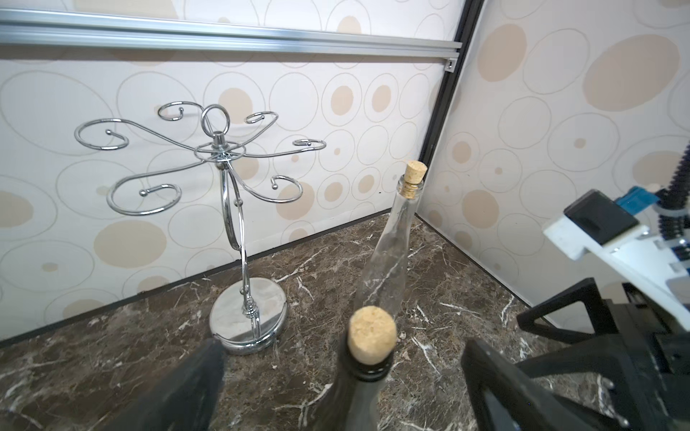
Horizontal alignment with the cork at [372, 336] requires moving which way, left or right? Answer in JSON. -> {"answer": "right"}
